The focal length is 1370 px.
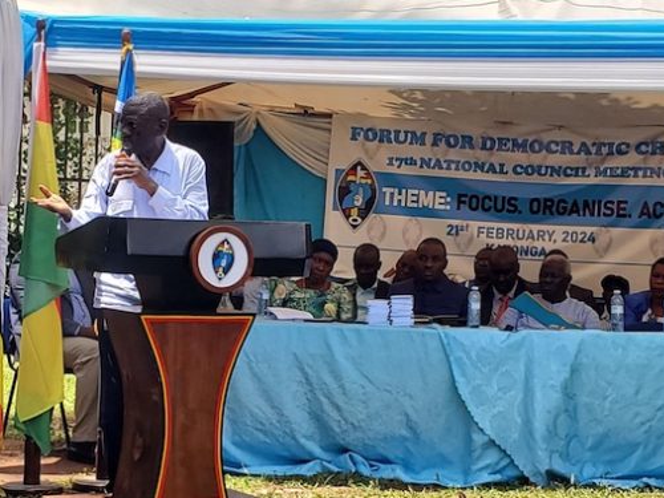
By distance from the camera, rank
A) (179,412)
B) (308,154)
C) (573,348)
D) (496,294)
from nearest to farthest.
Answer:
(179,412)
(573,348)
(496,294)
(308,154)

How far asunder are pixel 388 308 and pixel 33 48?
217 cm

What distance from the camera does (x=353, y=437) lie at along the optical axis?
22.5 feet

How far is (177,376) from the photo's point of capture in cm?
449

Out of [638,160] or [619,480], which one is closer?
[619,480]

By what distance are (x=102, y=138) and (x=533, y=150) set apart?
17.5 feet

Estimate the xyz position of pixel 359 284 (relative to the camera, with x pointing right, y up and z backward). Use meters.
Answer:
(0.17, -0.23, -8.67)

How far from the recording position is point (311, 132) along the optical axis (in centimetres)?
1034

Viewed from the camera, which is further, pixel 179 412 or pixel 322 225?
pixel 322 225

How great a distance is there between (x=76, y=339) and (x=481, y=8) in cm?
277

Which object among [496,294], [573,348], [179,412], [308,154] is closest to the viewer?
[179,412]

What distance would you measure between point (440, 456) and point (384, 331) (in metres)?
0.68

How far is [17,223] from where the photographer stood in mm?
12050

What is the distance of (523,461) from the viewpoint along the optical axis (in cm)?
673

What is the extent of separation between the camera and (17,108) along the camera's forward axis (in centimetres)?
606

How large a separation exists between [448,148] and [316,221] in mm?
1145

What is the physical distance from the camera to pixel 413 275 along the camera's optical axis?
872 centimetres

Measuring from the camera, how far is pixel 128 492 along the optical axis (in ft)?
15.4

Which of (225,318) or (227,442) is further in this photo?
(227,442)

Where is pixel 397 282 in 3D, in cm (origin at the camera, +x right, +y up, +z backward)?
(42, -21, -873)

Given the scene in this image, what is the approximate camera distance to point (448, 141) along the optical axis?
10.2 metres

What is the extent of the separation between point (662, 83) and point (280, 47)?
1.81 meters

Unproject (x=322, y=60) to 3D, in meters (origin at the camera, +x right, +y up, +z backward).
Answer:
(-0.05, 0.91, -6.64)
